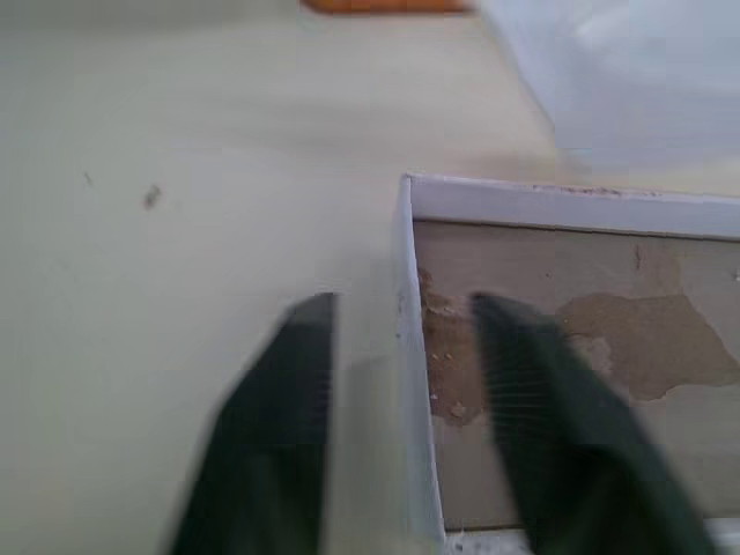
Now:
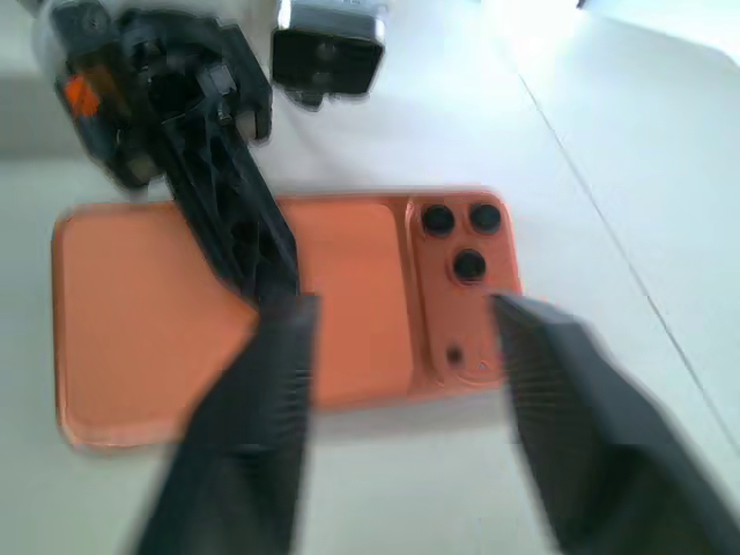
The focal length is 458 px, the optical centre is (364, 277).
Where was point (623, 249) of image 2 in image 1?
out of view
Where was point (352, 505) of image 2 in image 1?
[502, 98]
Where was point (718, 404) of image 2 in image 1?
out of view
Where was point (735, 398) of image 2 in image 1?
out of view
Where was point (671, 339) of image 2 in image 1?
out of view
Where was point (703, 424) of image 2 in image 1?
out of view
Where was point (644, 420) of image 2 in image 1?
on the gripper
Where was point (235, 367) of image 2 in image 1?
on the gripper
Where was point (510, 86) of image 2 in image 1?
out of view
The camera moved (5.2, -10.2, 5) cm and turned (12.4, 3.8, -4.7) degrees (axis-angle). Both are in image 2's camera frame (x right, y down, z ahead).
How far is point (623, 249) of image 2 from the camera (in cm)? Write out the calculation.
Same point in image 1: out of view, so can't triangulate
Estimated depth ≈ 28.1 cm
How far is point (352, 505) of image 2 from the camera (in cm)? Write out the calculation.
Same point in image 1: (502, 98)
Lens distortion: small
Corrected for the turn = (502, 98) rotated by (-12.4, -3.8, 4.7) degrees = (472, 217)
Parallax in y = 217 − 505 = -288 px
Pixels from centre = 217 − 277 = -60 px
Depth = (focal length × move down − pixels from centre × move ahead) ÷ parallax = (458 × (-10.2) − (-60) × 5) ÷ (-288) = (-4671.6 − (-300)) ÷ (-288) = -4371.6 ÷ (-288) = 15.2 cm
